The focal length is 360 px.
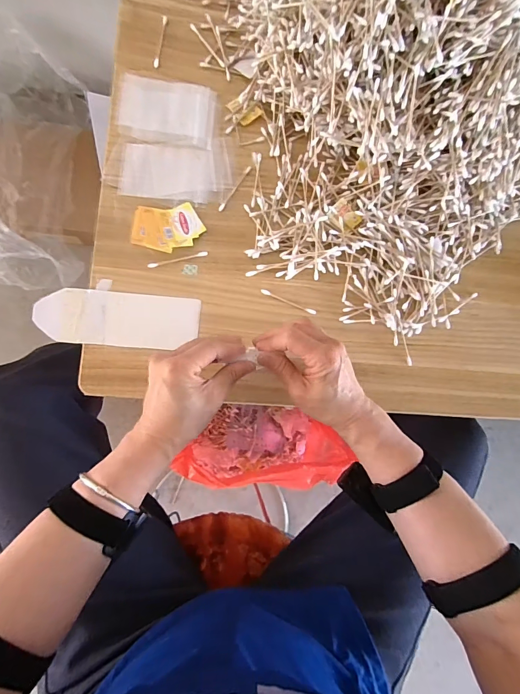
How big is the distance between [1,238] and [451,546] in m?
1.134

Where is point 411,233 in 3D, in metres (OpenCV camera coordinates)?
(0.206, -0.154, 0.487)

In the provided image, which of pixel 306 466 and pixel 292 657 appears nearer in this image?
pixel 292 657

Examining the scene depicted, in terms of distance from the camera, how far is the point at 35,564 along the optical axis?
279mm

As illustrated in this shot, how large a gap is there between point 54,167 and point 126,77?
76.1 cm

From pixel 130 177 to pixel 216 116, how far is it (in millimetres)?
142

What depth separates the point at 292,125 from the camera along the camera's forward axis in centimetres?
48.9

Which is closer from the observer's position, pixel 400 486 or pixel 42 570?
pixel 42 570

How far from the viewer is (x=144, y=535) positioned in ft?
1.552

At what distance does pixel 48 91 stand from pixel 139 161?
1.045 m

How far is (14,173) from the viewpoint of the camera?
1.010m

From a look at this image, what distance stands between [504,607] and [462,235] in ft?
1.413

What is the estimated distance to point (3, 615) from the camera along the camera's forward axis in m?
0.256

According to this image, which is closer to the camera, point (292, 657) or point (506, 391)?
point (292, 657)

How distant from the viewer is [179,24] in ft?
1.622

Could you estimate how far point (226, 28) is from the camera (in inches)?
19.65

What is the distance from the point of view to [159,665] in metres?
0.324

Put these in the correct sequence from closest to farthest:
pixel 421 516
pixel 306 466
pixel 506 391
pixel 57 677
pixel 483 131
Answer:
pixel 421 516, pixel 57 677, pixel 483 131, pixel 506 391, pixel 306 466

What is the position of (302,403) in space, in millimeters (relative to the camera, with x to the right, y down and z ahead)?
(42, 55, 351)

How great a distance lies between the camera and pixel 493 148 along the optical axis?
44.4cm

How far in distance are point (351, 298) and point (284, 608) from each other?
381 mm

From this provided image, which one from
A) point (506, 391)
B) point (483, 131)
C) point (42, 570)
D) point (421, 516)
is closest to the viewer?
point (42, 570)

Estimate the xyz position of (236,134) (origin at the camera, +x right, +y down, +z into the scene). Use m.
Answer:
(-0.032, -0.289, 0.489)
